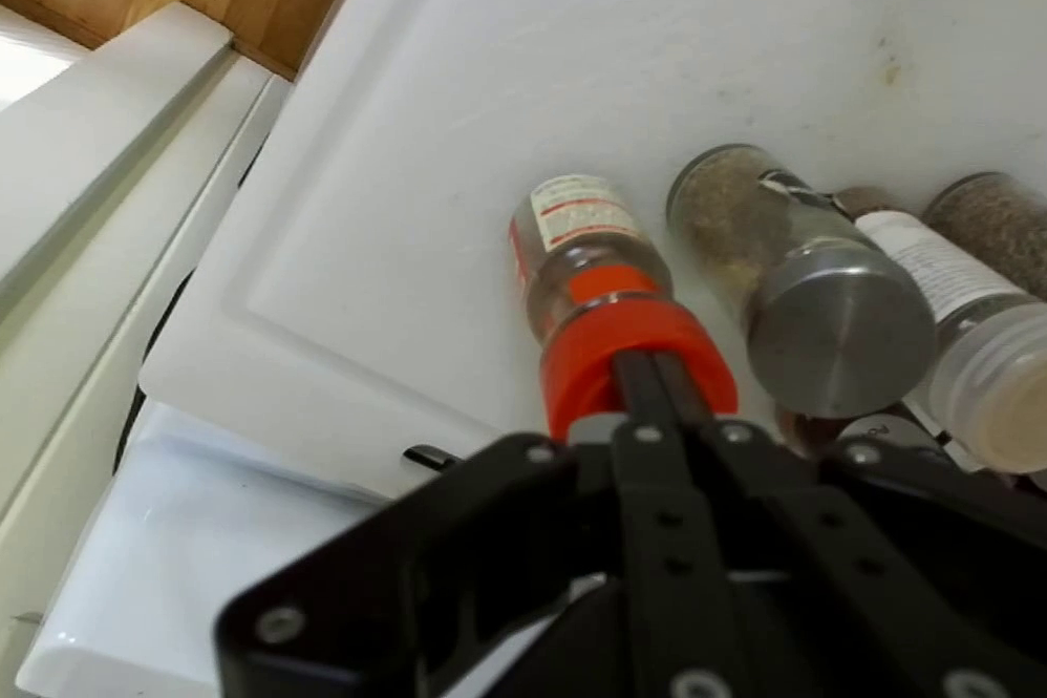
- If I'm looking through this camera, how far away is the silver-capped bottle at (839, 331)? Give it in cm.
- ~18.7 centimetres
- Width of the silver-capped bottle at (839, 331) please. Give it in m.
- ~0.039 metres
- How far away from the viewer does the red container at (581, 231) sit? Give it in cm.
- ~21.4 centimetres
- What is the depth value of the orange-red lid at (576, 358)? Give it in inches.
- ~6.7 inches
